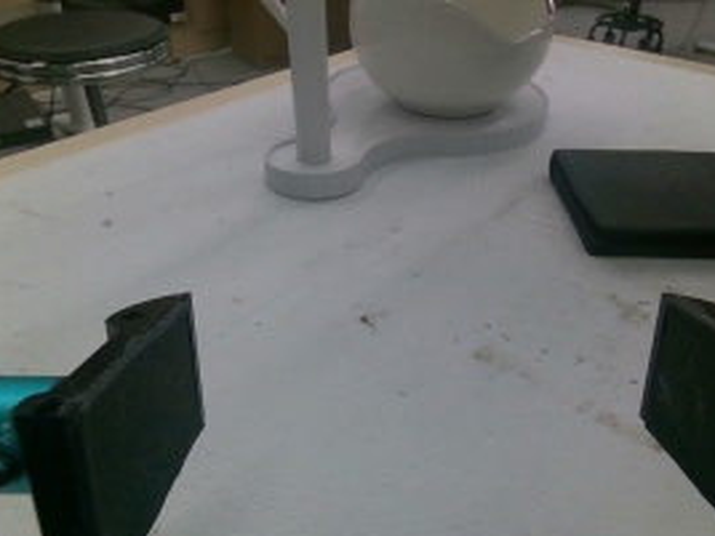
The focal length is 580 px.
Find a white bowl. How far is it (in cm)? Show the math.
Position in the image: (452, 52)
Opposite edges: (361, 58), (540, 58)
Span in pixels = 540 - 361 = 179 px
Actual span ~ 11.4 cm
Distance from the camera = focal length * actual span / span in pixels = 580 * 11.4 / 179 = 36.9 cm
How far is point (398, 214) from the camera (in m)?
0.318
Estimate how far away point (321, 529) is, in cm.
17.2
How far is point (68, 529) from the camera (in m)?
0.069
